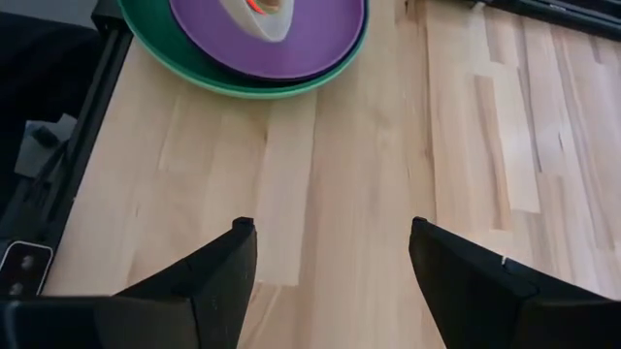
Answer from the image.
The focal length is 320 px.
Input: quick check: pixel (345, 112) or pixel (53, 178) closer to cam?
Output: pixel (53, 178)
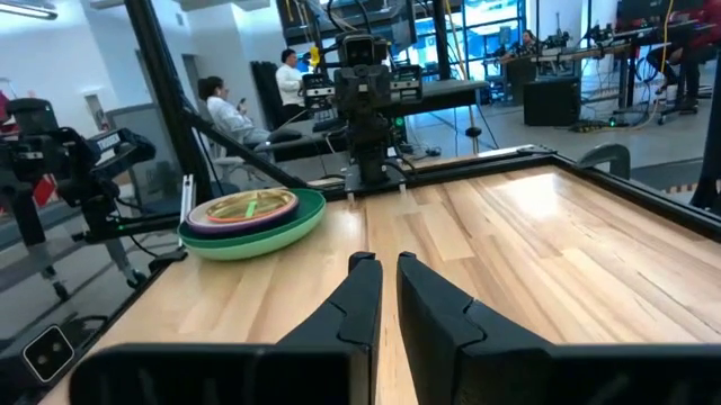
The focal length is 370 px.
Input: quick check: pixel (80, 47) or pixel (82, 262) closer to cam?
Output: pixel (82, 262)
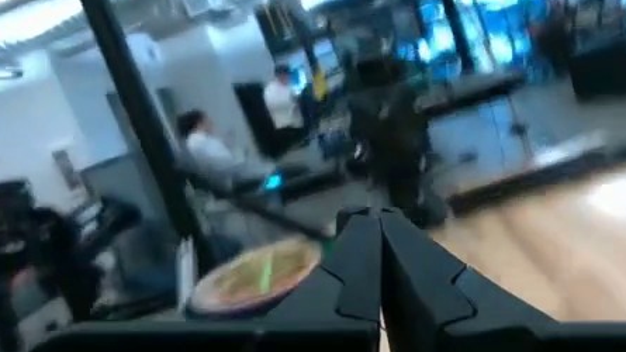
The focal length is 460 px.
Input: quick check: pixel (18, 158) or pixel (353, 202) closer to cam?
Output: pixel (353, 202)
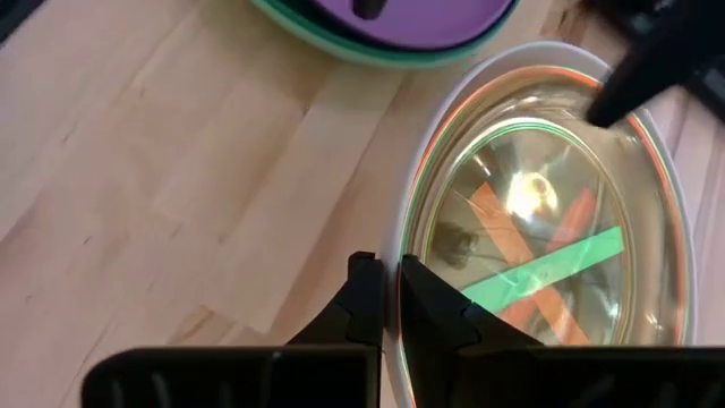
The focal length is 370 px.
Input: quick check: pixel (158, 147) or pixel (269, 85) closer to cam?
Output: pixel (158, 147)
